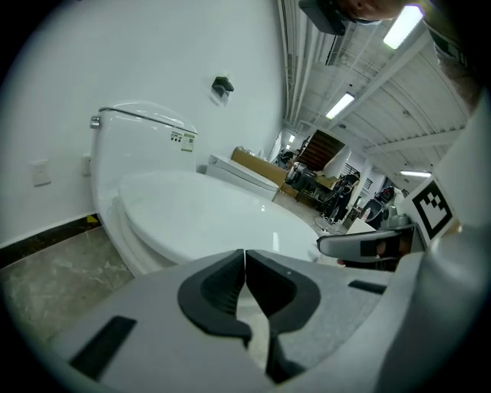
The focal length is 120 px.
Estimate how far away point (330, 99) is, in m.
1.89
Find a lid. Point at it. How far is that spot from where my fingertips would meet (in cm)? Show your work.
Where the fingertips would meet: pixel (252, 247), depth ≈ 11.0 cm
Lid: pixel (224, 163), depth ≈ 95.0 cm
Ahead = object depth - fingertip depth = 95.0 - 11.0 = 84.0 cm
Right of the fingertips ≈ -17.8 cm
Down from the fingertips ≈ -31.4 cm
Total distance = √(ahead² + right² + down²) = √(84.0² + (-17.8)² + (-31.4)²) = 91.4 cm
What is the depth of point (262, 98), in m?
1.54
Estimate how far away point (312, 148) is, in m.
4.30
